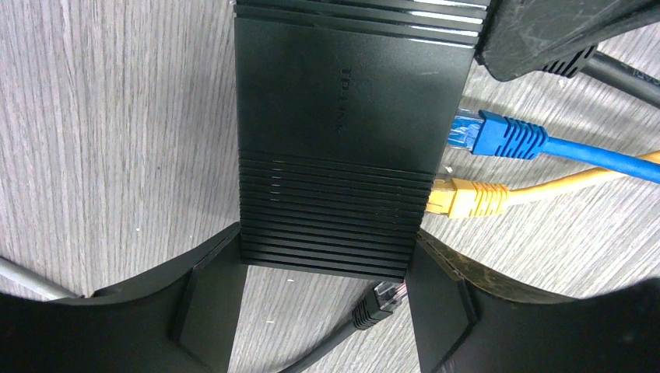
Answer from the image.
the yellow plug at (461, 198) distance from fingertips = 2.3 inches
